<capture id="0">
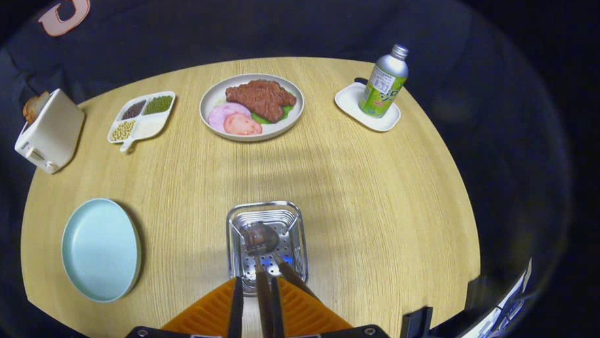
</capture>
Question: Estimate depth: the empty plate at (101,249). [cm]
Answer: 22.5

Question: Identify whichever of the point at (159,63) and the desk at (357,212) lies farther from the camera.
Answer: point at (159,63)

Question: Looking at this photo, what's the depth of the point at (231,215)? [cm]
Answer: 29.8

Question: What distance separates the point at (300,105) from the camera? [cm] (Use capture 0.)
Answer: 40.8

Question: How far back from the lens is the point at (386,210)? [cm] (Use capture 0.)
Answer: 32.4

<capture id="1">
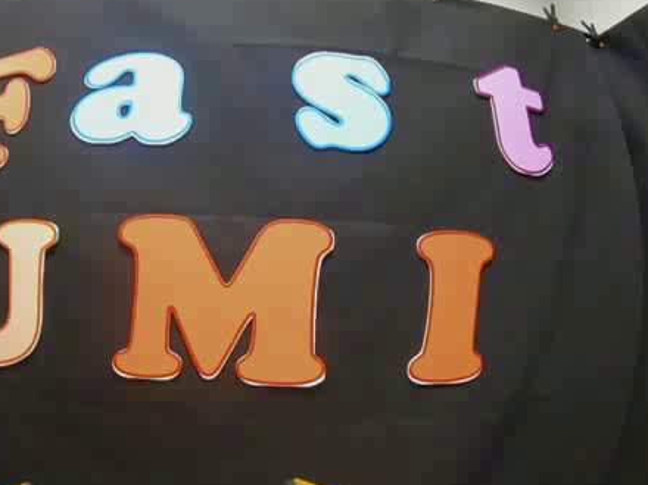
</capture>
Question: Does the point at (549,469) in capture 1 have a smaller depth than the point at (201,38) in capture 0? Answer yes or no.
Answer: No.

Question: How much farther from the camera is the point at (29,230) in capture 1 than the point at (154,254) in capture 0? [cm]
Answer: 48.6

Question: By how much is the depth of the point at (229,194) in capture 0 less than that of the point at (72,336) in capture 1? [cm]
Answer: 40.8

